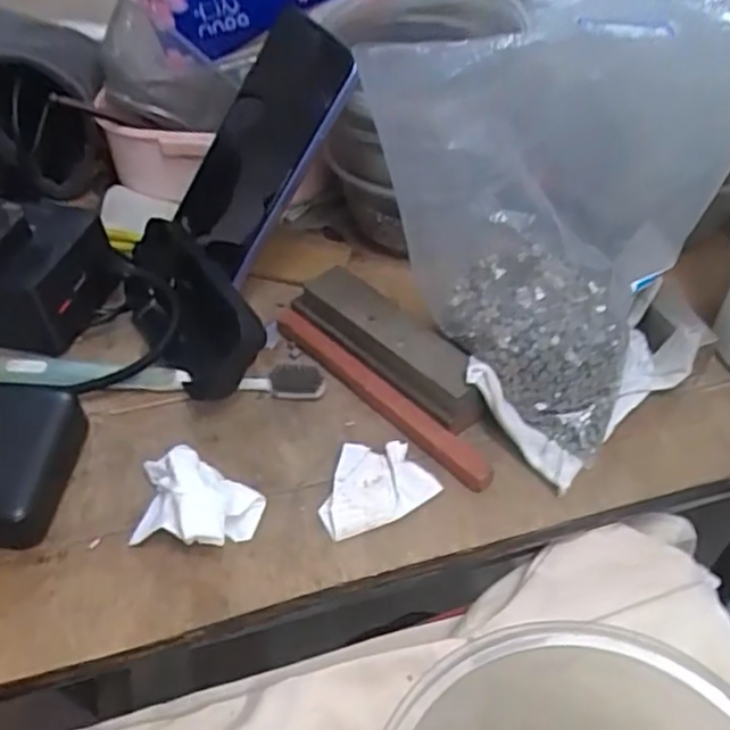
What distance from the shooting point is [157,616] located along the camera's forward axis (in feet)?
0.97

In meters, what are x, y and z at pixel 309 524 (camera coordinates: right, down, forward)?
(-0.025, 0.072, 0.324)

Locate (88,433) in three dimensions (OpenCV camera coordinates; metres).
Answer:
(-0.135, 0.034, 0.360)

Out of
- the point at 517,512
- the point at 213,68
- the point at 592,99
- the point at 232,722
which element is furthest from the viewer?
the point at 213,68

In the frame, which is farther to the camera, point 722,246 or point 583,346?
point 722,246

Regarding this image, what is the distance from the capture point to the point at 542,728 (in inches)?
11.26

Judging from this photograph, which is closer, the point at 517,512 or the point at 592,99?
the point at 517,512

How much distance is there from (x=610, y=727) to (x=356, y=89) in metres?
0.31

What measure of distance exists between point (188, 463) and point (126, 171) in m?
0.23

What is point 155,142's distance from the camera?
0.44 metres

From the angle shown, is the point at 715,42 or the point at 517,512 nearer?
the point at 517,512

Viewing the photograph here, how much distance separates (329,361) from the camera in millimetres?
378

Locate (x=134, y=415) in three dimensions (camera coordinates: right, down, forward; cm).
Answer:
(-11.5, 2.6, 36.9)

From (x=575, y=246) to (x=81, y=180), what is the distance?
32.4 cm

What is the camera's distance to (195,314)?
15.72 inches

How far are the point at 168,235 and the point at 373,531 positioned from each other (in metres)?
0.19

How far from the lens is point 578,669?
29.7 cm

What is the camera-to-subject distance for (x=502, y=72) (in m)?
0.30

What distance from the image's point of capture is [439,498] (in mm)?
331

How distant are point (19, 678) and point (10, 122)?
314mm

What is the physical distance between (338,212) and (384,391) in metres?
0.16

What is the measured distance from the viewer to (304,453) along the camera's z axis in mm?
352

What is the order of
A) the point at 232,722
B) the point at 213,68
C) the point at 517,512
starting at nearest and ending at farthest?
1. the point at 232,722
2. the point at 517,512
3. the point at 213,68
